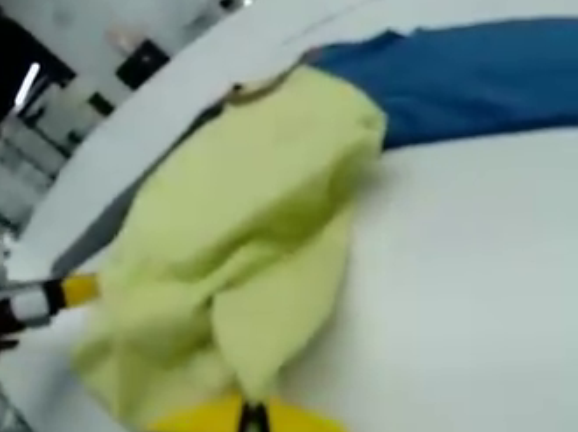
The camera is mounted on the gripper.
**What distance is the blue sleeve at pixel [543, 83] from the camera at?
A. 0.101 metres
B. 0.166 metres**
B. 0.166 metres

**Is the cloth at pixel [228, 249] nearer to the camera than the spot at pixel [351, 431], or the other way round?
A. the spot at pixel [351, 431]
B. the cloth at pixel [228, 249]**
A. the spot at pixel [351, 431]

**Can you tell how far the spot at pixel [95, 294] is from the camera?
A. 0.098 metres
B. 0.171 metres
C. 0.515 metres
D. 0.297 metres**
D. 0.297 metres

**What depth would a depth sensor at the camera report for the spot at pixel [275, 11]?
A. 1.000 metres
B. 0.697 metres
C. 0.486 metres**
B. 0.697 metres

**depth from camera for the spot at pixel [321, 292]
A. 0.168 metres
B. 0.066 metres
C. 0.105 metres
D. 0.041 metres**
A. 0.168 metres

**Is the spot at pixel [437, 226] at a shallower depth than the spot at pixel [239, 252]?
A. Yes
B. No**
A. Yes

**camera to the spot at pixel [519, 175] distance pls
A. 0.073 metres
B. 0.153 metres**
B. 0.153 metres

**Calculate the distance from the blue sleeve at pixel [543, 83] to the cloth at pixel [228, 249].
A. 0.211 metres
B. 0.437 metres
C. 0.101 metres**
A. 0.211 metres

